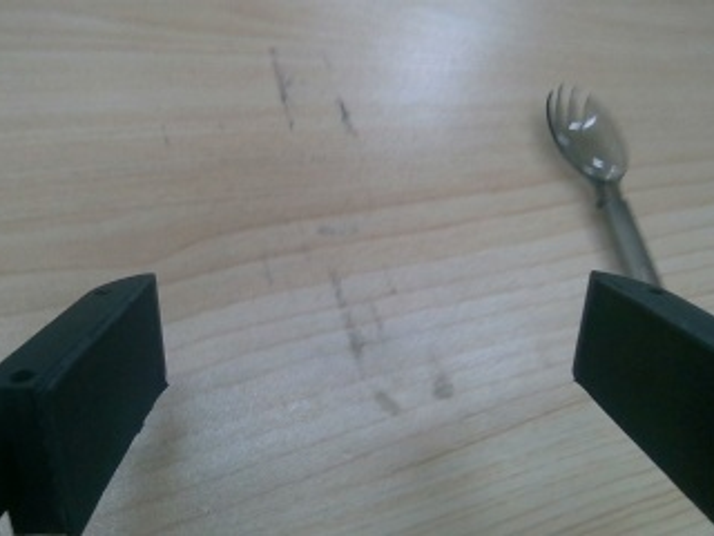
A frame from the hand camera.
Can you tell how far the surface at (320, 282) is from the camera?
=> approx. 14.0 cm
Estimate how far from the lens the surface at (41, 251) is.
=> approx. 12.5 cm
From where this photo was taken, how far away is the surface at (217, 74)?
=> approx. 17.2 cm
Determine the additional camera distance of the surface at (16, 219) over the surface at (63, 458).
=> approx. 6.8 cm
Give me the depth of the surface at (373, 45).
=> approx. 20.0 cm
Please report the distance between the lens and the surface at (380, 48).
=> approx. 20.0 cm
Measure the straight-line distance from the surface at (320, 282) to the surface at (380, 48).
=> approx. 11.4 cm
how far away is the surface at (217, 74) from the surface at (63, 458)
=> approx. 14.7 cm
